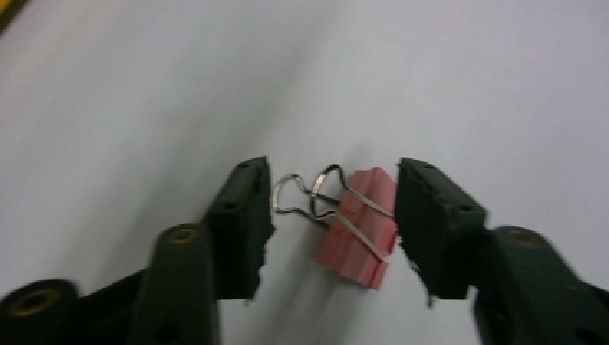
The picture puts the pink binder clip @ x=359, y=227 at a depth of 4.6 inches.
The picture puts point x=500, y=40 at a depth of 6.2 inches.
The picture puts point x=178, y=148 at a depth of 5.5 inches.
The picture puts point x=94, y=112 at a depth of 5.6 inches.
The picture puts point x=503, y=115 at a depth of 5.8 inches.
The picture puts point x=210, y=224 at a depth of 2.8 inches.
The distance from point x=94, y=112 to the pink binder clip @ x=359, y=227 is 5.1 inches.
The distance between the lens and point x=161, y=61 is 5.8 inches.
